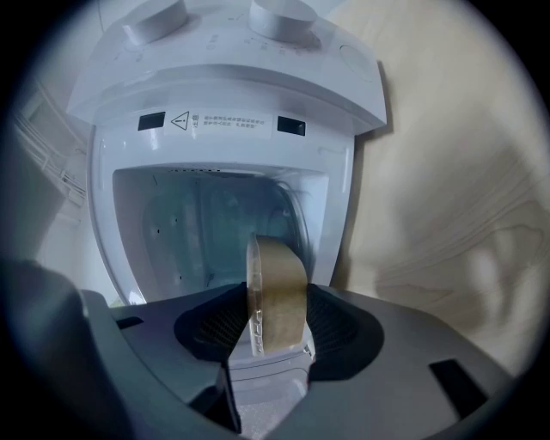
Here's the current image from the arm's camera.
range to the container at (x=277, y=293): 9 cm.
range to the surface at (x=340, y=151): 10 cm.
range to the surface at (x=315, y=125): 9 cm.
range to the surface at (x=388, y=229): 10 cm.
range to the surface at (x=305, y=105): 7 cm.
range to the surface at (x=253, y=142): 8 cm.
